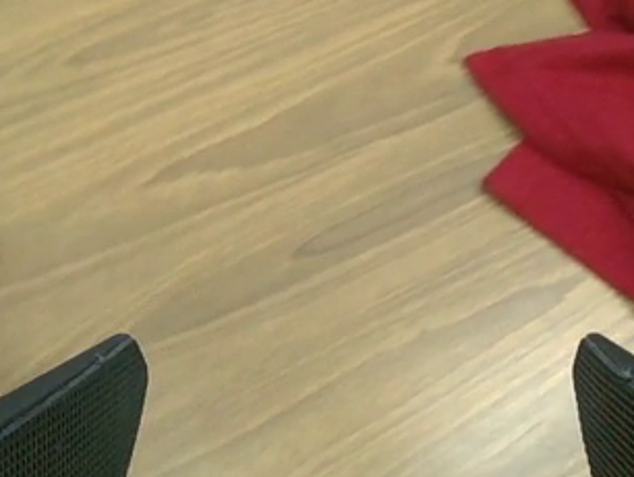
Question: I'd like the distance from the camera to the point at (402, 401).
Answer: 38.3 cm

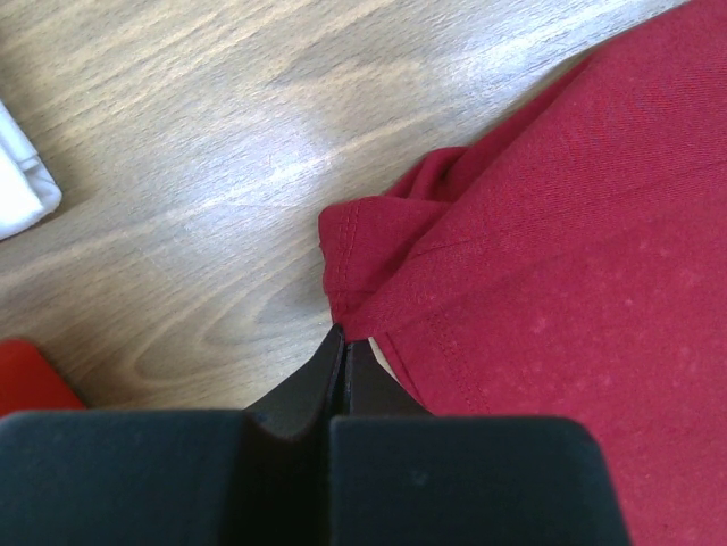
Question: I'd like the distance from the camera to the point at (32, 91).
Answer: 15.1 cm

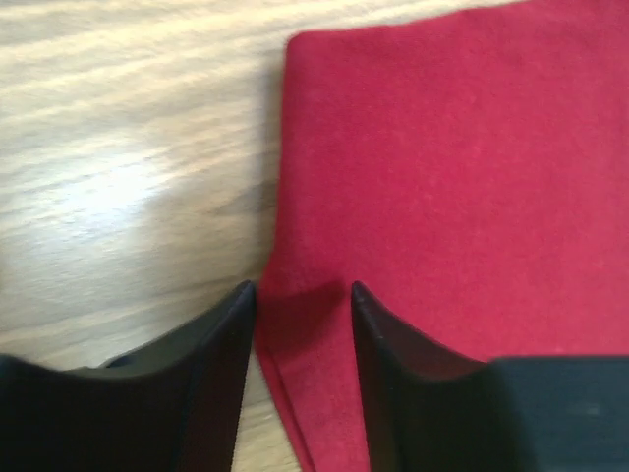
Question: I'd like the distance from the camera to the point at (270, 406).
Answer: 16.8 cm

